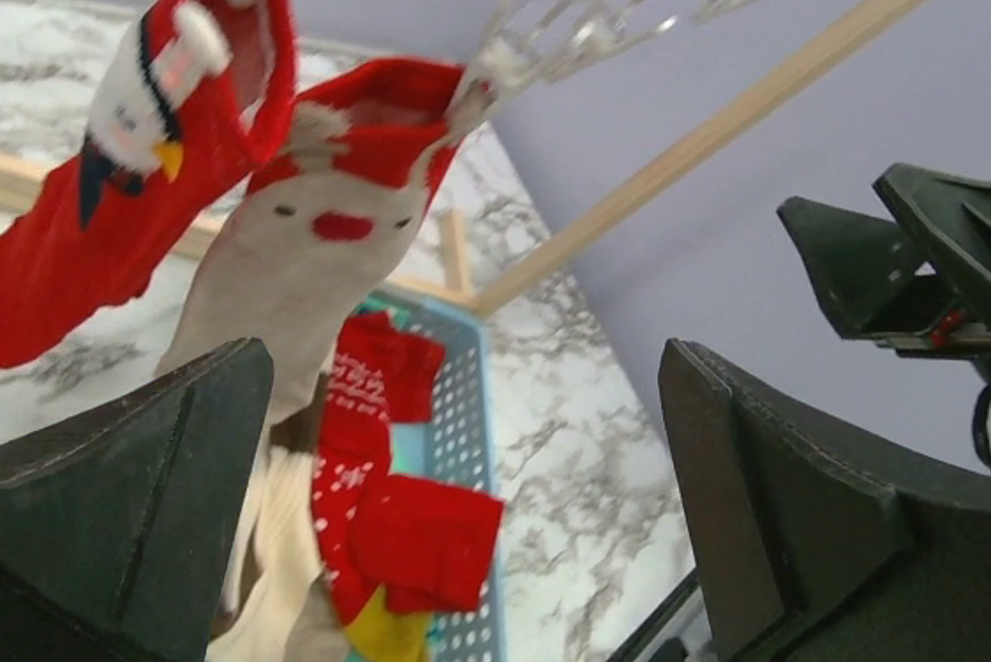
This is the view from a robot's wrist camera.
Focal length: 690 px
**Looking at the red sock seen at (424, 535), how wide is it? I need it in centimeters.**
The span of the red sock seen at (424, 535) from edge to edge is 10.1 centimeters.

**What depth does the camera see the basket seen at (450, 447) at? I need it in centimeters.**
The depth of the basket seen at (450, 447) is 58.0 centimeters.

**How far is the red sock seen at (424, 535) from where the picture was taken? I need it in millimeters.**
The z-distance from the camera to the red sock seen at (424, 535) is 477 millimeters.

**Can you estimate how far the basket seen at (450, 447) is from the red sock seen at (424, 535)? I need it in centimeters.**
The red sock seen at (424, 535) and the basket seen at (450, 447) are 11.0 centimeters apart.

